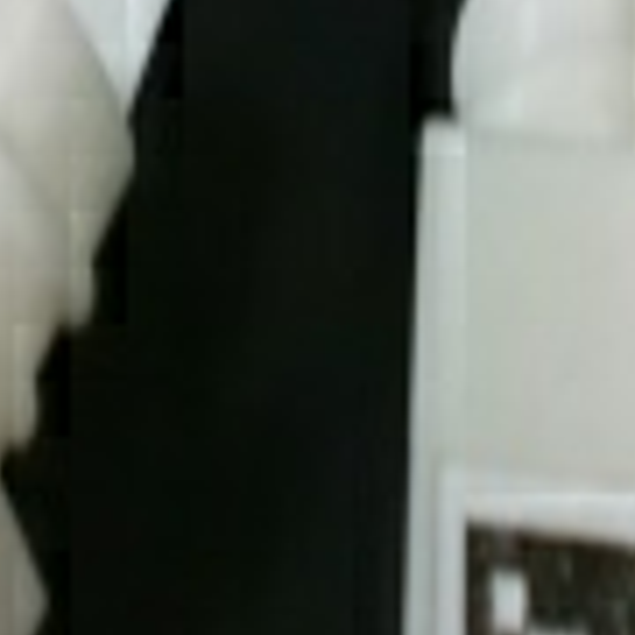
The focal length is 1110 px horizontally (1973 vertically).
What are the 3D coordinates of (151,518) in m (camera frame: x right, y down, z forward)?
(-0.019, 0.013, 0.125)

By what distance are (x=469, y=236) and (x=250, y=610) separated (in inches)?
1.50

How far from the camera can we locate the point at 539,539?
9.1cm

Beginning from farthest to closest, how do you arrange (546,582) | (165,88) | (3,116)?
(165,88) → (3,116) → (546,582)

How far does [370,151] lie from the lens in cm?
13.6

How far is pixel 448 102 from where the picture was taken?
0.138 m

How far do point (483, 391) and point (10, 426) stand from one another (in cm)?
5.2

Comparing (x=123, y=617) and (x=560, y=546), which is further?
(x=123, y=617)

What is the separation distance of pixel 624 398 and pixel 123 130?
59 millimetres

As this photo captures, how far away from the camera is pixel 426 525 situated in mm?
92

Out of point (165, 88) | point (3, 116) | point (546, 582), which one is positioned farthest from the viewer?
point (165, 88)

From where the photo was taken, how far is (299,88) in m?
0.139

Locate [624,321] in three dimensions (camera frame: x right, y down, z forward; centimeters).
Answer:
(2.6, 0.0, 9.5)

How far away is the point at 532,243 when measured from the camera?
3.84 inches

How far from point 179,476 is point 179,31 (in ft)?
0.114

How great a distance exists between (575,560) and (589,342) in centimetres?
1.1

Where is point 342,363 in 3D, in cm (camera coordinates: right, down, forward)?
(0.3, 0.3, 12.9)

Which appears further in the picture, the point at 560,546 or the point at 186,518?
the point at 186,518

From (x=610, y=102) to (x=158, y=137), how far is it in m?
0.057

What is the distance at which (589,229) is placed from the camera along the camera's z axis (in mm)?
98

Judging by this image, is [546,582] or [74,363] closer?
[546,582]

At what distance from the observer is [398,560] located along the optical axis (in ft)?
0.402

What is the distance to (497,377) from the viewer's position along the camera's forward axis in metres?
0.095
